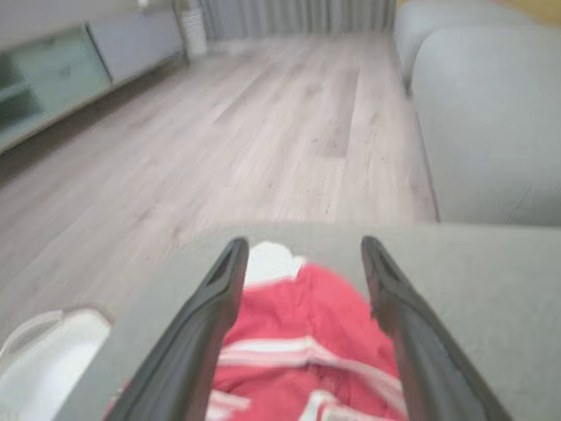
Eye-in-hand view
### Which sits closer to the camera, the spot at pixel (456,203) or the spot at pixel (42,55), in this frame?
The spot at pixel (456,203) is nearer the lens.

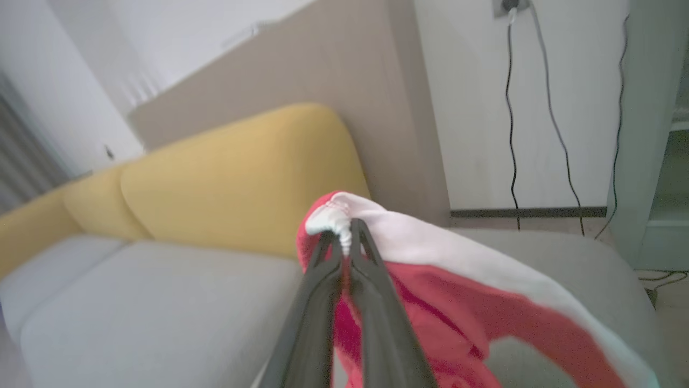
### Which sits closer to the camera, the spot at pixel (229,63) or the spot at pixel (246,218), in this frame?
The spot at pixel (246,218) is nearer the lens.

